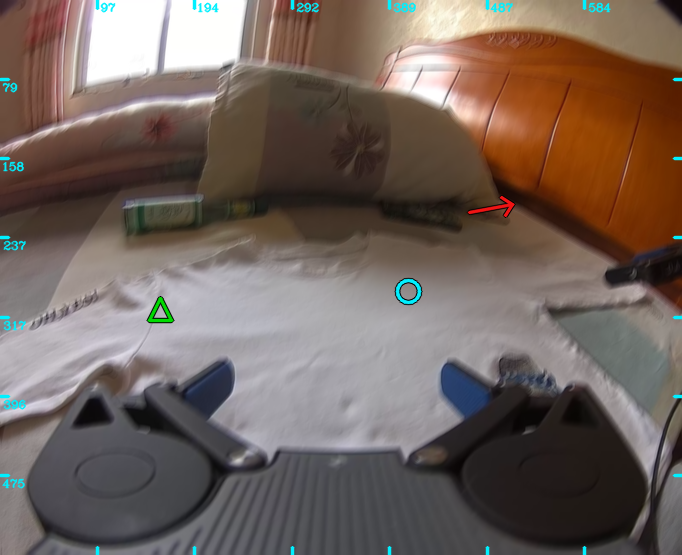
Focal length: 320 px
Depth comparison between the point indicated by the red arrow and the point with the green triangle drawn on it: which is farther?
Farther: the point indicated by the red arrow
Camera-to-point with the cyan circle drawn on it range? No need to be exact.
I'd say 14 inches.
